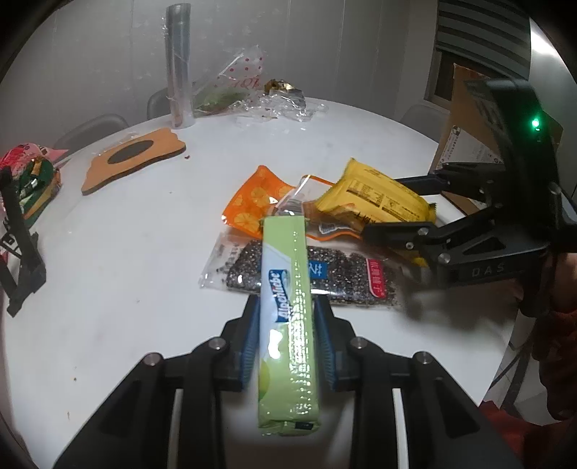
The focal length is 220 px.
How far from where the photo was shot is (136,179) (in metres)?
0.24

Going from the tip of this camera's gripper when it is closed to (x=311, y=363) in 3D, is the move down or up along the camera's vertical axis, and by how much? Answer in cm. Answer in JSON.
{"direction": "down", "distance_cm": 2.2}

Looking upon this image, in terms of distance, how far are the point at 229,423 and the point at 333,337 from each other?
71 millimetres

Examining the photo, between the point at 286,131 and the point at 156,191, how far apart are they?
250 millimetres

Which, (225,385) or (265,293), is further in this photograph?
(265,293)

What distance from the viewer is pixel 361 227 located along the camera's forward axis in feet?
0.53

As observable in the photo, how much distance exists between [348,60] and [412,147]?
1.24 meters

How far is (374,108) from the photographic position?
1477 millimetres

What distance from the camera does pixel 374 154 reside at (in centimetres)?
32.1

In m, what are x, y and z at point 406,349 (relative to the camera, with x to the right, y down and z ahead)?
(0.075, 0.067, 0.113)

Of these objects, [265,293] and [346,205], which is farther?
[346,205]

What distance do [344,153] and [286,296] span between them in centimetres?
27.0

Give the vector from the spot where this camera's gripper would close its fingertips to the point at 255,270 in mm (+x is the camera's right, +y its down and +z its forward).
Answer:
(-21, -18, 13)

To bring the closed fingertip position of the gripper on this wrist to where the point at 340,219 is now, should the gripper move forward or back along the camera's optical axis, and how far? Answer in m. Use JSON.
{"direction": "forward", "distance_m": 0.032}

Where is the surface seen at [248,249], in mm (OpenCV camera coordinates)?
(-28, 4, 156)

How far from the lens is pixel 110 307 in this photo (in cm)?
11.8

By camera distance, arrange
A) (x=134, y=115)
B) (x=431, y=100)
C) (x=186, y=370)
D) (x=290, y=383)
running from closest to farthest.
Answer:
(x=186, y=370), (x=290, y=383), (x=134, y=115), (x=431, y=100)

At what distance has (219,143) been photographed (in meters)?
0.32

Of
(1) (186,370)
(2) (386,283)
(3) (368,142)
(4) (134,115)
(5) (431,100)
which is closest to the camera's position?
(1) (186,370)

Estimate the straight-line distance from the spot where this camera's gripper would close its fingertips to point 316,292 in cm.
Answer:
1.9

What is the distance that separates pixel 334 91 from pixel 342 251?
1.49 meters

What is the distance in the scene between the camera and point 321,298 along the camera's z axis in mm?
115

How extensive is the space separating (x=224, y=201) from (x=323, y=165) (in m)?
0.14

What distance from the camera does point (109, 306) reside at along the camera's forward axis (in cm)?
11.9

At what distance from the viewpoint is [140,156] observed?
0.903 ft

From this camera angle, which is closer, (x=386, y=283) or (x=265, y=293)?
(x=265, y=293)

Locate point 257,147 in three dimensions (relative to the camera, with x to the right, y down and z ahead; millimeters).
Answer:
(-44, -143, 303)
